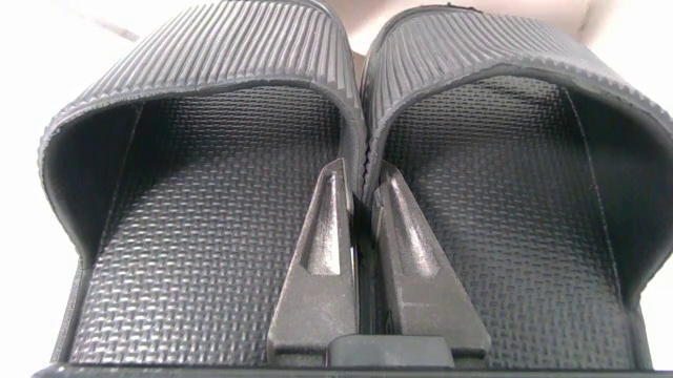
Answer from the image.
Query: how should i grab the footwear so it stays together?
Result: pinch the inner edges where the two sit side by side, and lift slowly so neither one slips out.
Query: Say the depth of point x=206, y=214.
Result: That's 15.3 centimetres.
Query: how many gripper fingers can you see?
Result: two
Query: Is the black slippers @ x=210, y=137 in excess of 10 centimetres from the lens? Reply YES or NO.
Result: YES
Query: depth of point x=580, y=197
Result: The depth is 15.8 centimetres.
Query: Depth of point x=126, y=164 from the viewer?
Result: About 15.9 centimetres.
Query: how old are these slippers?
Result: i can't tell their age from a photo.
